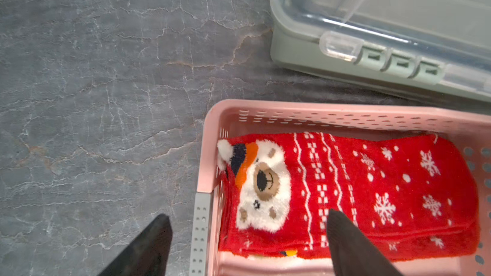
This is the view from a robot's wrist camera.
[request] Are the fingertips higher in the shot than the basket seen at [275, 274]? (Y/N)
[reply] Y
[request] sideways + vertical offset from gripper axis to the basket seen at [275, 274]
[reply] 1.2 inches to the right, then 5.9 inches down
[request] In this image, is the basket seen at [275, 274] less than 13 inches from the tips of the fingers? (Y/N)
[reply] Y
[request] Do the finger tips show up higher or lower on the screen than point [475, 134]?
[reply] lower
